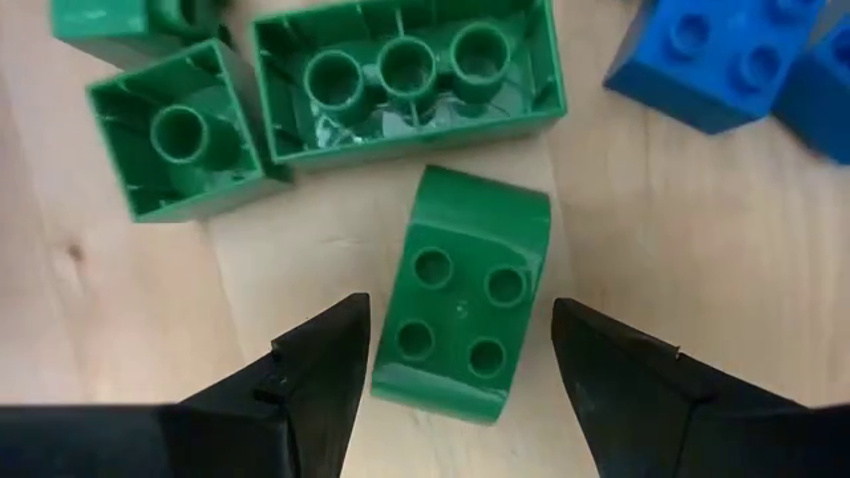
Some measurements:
**The gripper must shift which way to line up with the green block at <130, 32>, left or right? Reply in plain English.**
It's left for the green block at <130, 32>.

**How far do the fingertips need to slide left or right to match up with the green studded plastic brick at <476, 240>? Reply in plain English.**
It's 0.1 cm to the right.

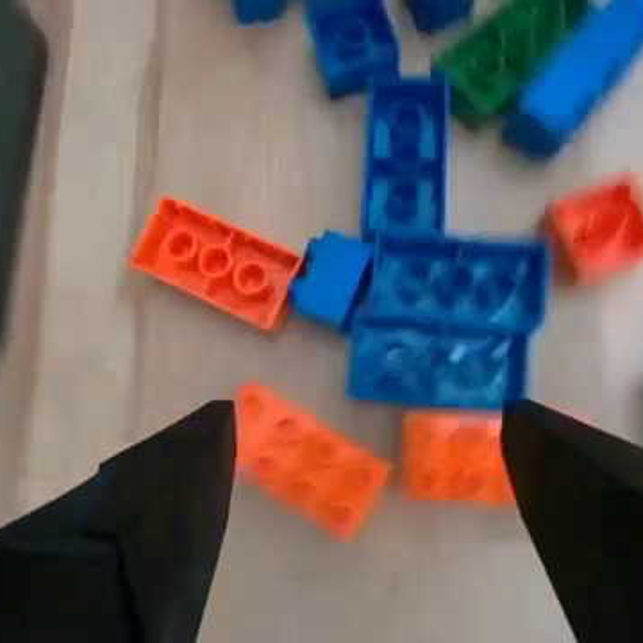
**The gripper must shift which way to line up with the small orange block at <604, 229>, left or right? Reply in plain English.**
It's right for the small orange block at <604, 229>.

**How far do the fingertips need to slide left or right to match up with the blue block at <409, 100>? Reply in plain English.**
It's 2.4 cm to the right.

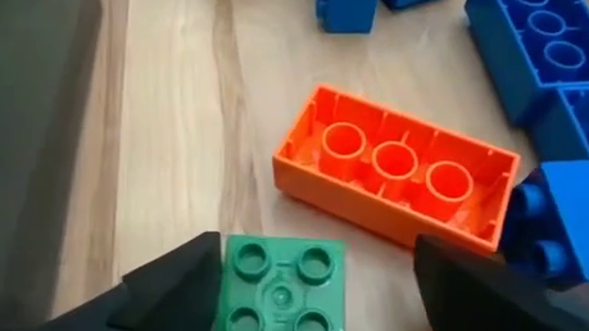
**The gripper must shift which way to line up with the green block at <280, 312>, left or right? Reply in plain English.**
It's left for the green block at <280, 312>.

**How far do the fingertips need to slide left or right to match up with the blue block at <543, 44>? Reply in plain English.**
It's 7.8 cm to the right.

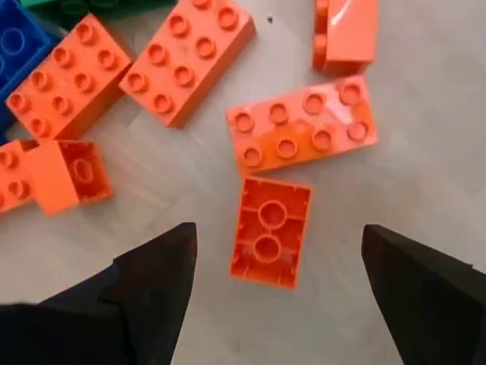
**The gripper must shift which way to line up with the orange block at <66, 94>, left or right? Reply in plain English.**
It's left for the orange block at <66, 94>.

**How far do the fingertips need to slide left or right to match up with the blue block at <7, 44>? Reply in plain English.**
It's 12.7 cm to the left.

